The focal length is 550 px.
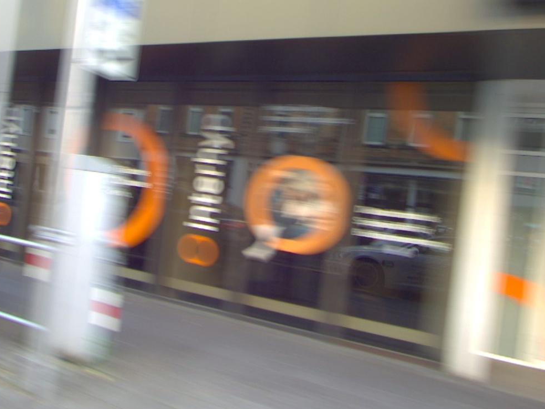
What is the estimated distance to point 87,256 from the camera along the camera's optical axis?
4.34 m

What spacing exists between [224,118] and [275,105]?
6.20 feet

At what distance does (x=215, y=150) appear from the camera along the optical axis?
7231mm

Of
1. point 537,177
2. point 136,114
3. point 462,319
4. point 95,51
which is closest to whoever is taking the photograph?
point 95,51

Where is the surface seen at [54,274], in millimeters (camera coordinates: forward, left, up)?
(8105, 3397, -1045)

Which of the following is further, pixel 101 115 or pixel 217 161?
pixel 101 115

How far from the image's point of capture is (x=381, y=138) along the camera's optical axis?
31.4ft

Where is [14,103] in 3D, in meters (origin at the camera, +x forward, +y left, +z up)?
(10.08, 5.04, 1.90)

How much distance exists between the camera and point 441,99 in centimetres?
678

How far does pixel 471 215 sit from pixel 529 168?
1704mm

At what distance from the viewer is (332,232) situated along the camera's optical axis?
6607 millimetres

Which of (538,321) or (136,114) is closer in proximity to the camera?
(538,321)

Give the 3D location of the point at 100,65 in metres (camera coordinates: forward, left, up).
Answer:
(4.50, 1.47, 1.14)

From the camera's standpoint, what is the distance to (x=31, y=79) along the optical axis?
852 cm

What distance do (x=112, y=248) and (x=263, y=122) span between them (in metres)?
3.15

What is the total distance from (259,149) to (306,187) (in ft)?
2.43

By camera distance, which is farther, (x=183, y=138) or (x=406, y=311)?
(x=406, y=311)

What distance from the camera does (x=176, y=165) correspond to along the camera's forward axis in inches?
295

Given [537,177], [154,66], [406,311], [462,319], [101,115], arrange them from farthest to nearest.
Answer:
[406,311] → [101,115] → [537,177] → [154,66] → [462,319]

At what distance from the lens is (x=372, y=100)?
709 cm

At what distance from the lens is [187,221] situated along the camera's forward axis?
7.93 metres

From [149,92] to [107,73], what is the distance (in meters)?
3.44

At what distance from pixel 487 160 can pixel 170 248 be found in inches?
161
